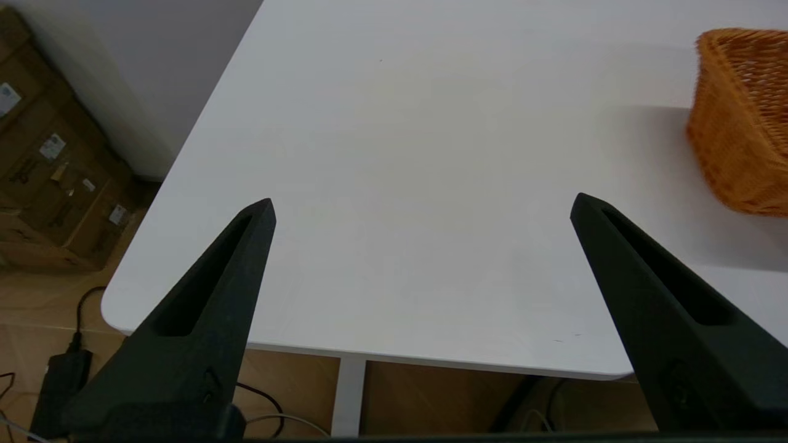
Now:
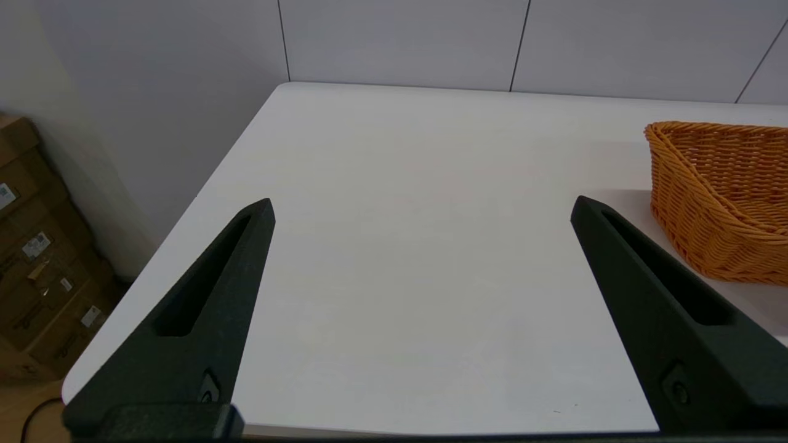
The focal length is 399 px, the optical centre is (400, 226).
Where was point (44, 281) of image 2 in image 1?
[67, 182]
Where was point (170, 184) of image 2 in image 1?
[175, 84]
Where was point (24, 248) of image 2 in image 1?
[42, 150]
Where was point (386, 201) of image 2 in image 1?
[401, 118]
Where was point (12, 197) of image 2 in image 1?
[17, 97]
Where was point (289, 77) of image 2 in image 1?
out of view
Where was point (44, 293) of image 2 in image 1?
[70, 193]
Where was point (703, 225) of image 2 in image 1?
[739, 157]
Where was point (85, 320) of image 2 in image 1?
[113, 218]
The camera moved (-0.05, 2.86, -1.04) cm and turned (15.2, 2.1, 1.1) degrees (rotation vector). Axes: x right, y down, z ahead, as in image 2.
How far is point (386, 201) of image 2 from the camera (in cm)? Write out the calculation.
In image 1: (401, 118)
Lens distortion: small
With the camera's turn undone = (401, 118) rotated by (-15.2, -2.1, -1.1) degrees = (386, 226)
Shift in y = 226 - 201 = 25 px
Pixels from centre = 226 - 226 = 0 px
Depth = (focal length × move down - pixels from centre × move ahead) / shift = (399 × 2.86 - 0 × (-1.04)) / 25 = (1141.14 - 0) / 25 = 1141.14 / 25 = 45.6 cm
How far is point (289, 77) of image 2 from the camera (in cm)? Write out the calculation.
In image 1: out of view, so can't triangulate
Depth ≈ 71.1 cm
